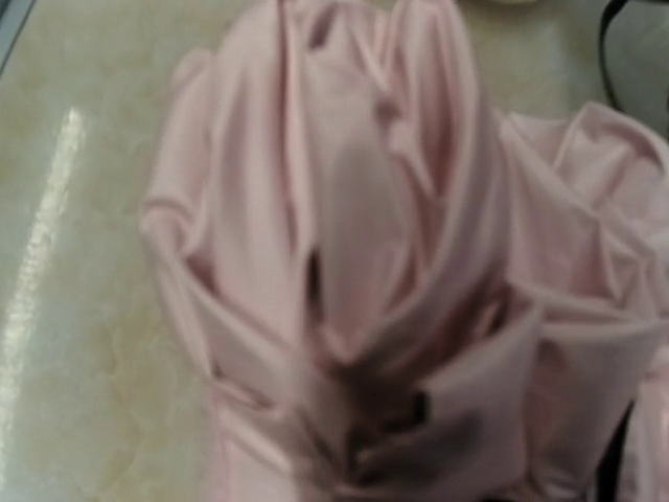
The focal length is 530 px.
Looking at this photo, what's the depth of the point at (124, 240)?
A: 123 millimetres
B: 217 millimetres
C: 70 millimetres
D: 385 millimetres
B
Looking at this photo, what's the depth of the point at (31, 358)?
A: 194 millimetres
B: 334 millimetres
A
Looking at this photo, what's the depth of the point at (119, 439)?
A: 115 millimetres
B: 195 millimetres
B
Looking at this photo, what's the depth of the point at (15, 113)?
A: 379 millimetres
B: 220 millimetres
B
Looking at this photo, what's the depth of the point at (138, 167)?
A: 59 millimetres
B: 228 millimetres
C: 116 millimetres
B
